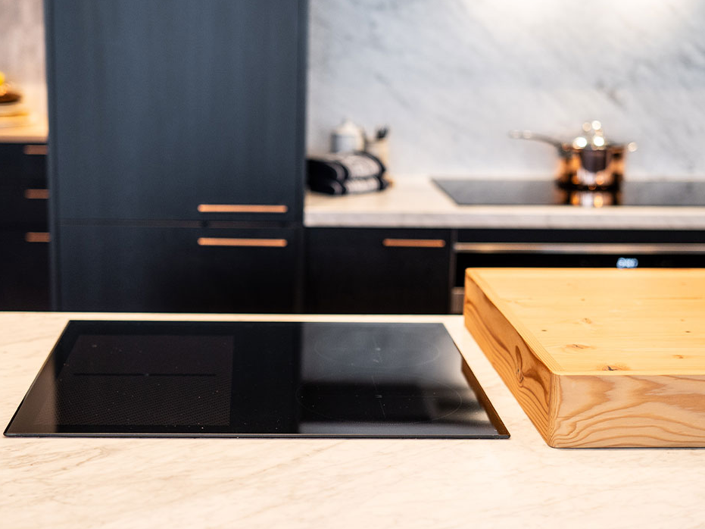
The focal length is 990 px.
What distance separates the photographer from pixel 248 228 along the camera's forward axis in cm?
292

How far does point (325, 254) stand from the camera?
116 inches

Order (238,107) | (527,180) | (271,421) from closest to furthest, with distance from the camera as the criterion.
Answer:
1. (271,421)
2. (238,107)
3. (527,180)

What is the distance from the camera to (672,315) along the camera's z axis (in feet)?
4.96

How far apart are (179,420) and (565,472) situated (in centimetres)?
48

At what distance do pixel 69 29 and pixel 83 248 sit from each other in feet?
2.08

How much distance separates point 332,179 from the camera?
307 centimetres

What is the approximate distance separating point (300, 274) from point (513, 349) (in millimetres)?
1596

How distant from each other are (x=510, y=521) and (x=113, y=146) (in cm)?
207

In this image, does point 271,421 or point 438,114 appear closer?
point 271,421

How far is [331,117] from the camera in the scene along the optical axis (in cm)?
346

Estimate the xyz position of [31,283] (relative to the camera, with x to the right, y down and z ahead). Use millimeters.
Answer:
(-1294, 75, 3920)

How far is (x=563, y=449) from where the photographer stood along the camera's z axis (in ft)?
4.08

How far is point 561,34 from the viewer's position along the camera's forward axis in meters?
3.46

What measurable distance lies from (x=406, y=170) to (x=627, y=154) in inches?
31.4

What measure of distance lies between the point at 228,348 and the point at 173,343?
9 cm

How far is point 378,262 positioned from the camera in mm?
2944

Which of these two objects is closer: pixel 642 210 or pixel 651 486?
pixel 651 486

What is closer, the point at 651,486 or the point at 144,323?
the point at 651,486

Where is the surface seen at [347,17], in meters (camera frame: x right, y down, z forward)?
(-0.02, -0.85, 3.39)

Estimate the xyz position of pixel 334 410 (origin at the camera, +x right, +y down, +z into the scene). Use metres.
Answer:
(-0.02, 0.20, 1.32)

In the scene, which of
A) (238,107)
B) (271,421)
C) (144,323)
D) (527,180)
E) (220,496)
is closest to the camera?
(220,496)

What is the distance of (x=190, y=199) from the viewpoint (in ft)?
9.46
